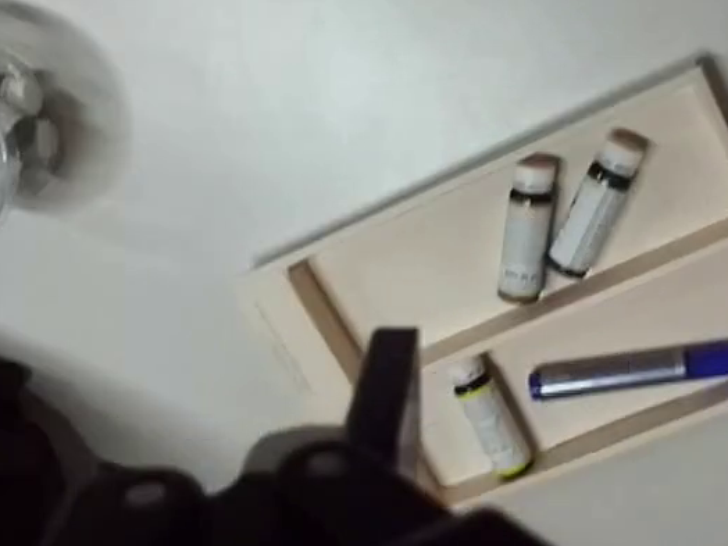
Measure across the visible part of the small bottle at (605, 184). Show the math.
True span ≈ 8.2 cm
Opposite edges: (565, 273), (630, 132)
Apparent span = √((630 − 565)² + (273 − 132)²) = 155 px
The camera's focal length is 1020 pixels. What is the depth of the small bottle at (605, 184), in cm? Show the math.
Depth = focal length × true span / apparent span = 1020 × 8.2 / 155 = 54.0 cm
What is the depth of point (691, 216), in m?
0.55
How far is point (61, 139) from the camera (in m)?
0.59
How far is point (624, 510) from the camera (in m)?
0.62
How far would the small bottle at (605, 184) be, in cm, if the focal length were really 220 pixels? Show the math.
Depth = focal length × true span / apparent span = 220 × 8.2 / 155 = 11.6 cm
